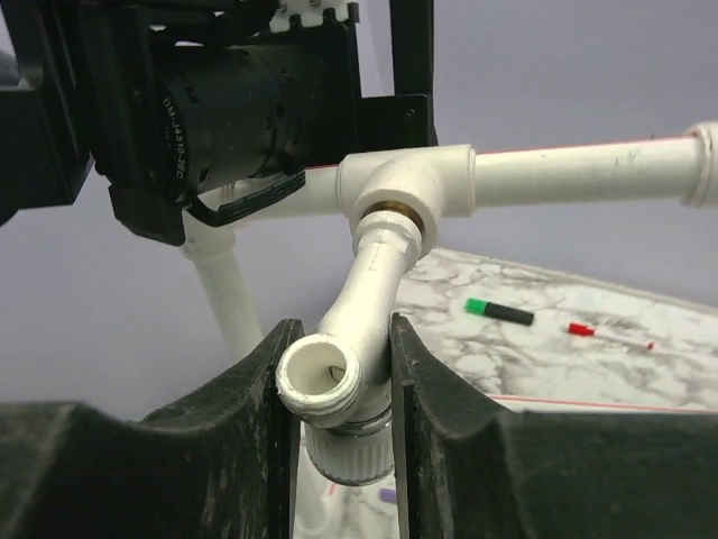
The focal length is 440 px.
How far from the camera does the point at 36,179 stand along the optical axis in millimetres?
131

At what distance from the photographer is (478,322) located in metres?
0.689

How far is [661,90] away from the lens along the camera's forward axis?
0.542 meters

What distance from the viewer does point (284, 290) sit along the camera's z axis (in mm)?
744

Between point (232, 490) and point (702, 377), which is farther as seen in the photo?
point (702, 377)

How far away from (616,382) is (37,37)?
0.625 metres

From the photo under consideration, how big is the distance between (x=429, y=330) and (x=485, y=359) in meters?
0.105

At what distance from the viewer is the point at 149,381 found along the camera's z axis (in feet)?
1.965

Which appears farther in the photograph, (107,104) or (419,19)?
(419,19)

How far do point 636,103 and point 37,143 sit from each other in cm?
65.6

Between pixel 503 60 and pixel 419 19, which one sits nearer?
pixel 419 19

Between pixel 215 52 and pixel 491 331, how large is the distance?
0.585m

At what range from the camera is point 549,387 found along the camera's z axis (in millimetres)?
559

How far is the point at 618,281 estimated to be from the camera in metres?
0.705

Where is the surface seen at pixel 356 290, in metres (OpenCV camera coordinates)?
(-0.002, 0.005, 0.137)

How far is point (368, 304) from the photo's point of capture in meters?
0.132

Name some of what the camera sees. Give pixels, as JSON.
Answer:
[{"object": "water faucet", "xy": [370, 298]}]

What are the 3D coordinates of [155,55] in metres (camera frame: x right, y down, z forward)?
(-0.069, -0.072, 0.144)
